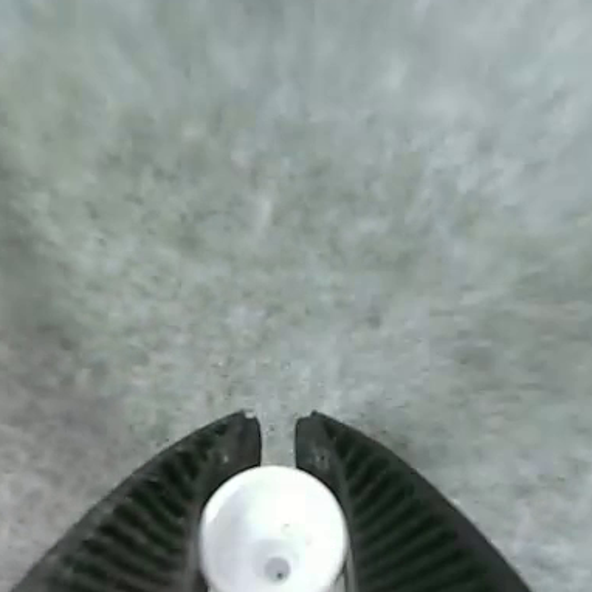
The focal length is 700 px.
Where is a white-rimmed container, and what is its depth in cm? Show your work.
Pixel: (273, 529)
Endpoints: (205, 573), (340, 573)
Size in the image = 340 − 205 = 135 px
Real size ≈ 2.0 cm
Depth = focal length × real size ÷ size in the image = 700 × 2.0 ÷ 135 = 10.4 cm
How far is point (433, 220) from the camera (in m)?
0.133
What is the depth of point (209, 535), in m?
0.104
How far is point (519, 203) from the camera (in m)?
0.131
